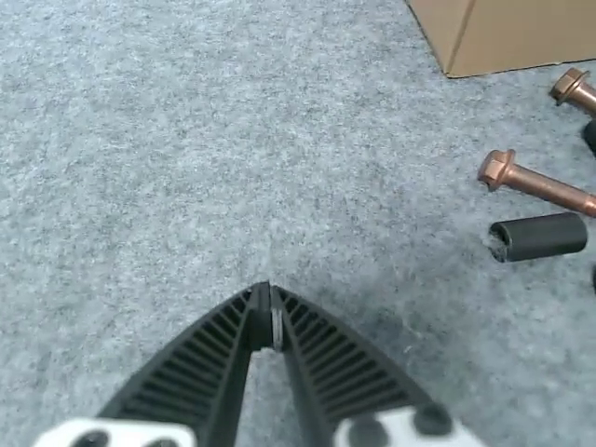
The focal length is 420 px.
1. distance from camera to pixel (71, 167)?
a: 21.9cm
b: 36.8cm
a
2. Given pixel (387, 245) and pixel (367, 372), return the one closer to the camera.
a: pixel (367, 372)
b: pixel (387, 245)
a
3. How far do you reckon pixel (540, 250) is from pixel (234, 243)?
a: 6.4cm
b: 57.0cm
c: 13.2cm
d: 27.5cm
c
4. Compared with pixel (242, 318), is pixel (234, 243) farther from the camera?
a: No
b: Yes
b
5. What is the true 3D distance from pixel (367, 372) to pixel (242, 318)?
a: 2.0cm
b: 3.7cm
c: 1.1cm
b
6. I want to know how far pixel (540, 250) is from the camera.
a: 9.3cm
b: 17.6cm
b
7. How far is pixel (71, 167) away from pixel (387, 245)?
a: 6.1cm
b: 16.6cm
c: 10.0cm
b
